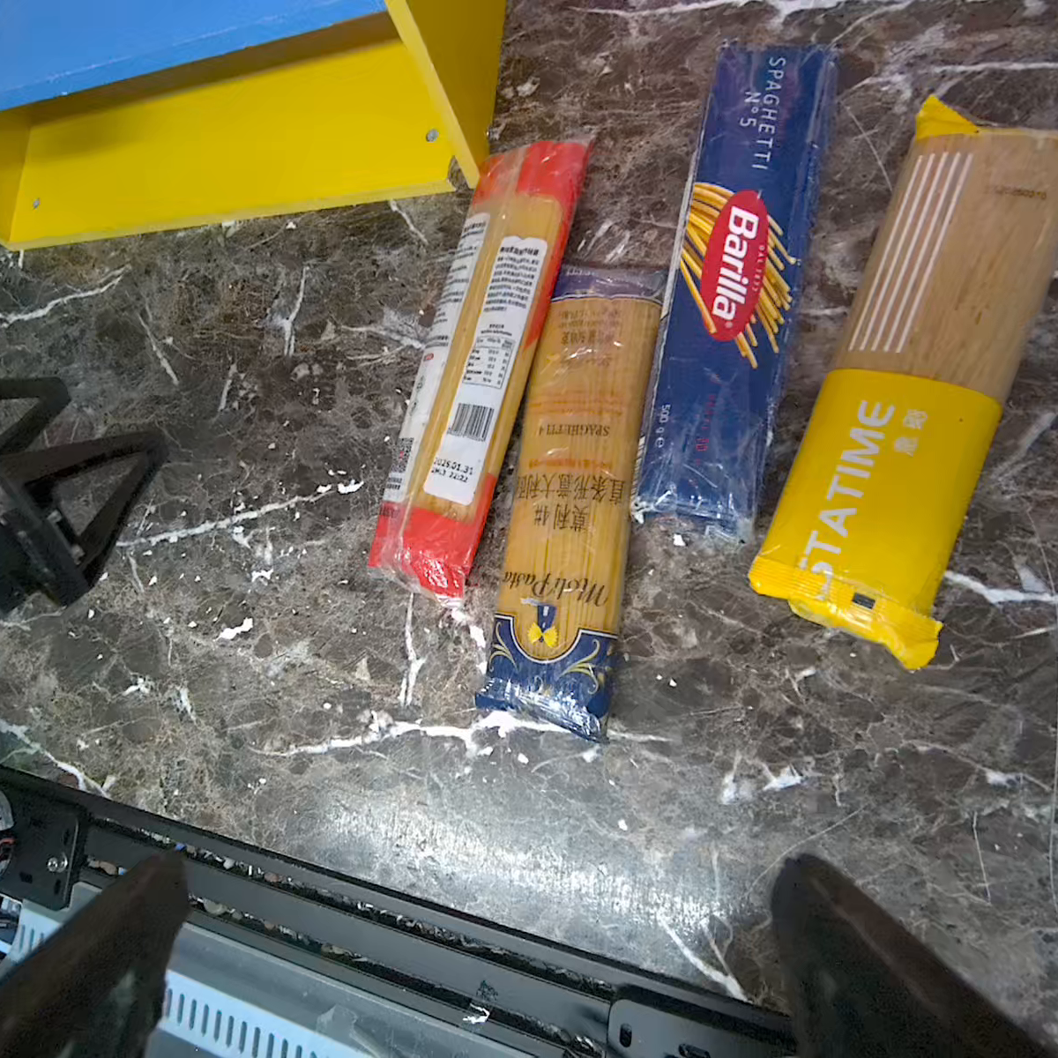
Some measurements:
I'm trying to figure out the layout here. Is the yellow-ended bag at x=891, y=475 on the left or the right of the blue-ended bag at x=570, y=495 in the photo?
right
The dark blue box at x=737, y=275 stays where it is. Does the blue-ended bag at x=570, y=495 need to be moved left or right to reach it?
right
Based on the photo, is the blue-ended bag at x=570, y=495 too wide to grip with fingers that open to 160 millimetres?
no
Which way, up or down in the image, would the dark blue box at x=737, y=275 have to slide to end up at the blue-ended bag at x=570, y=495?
down
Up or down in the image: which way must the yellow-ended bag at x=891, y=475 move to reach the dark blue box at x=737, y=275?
up
